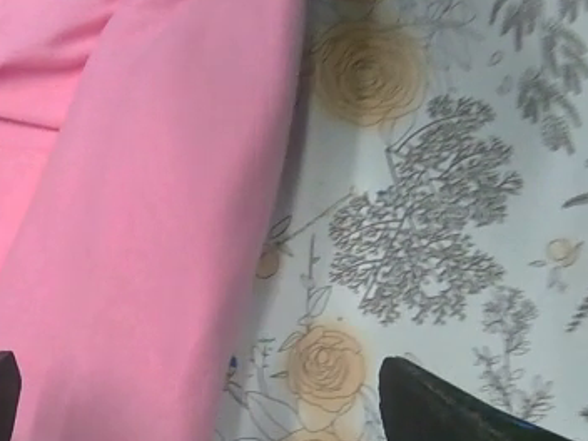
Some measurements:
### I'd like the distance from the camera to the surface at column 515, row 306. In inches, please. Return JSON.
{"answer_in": 9.2}

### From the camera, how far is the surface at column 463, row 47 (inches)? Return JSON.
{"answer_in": 9.9}

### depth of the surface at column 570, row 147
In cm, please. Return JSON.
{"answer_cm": 24.8}

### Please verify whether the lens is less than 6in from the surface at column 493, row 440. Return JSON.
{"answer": true}

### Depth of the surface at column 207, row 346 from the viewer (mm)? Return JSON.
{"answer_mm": 177}

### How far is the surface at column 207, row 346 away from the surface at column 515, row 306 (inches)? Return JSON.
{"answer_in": 4.5}

